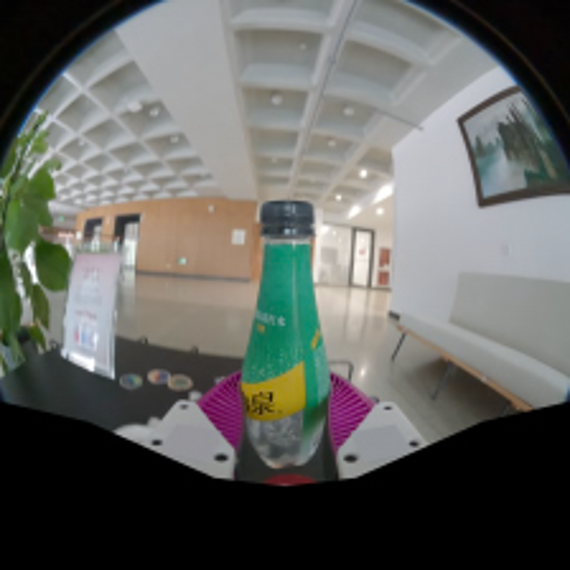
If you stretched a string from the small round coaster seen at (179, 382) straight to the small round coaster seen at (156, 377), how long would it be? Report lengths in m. About 0.065 meters.
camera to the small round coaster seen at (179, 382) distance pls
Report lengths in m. About 0.455 meters.
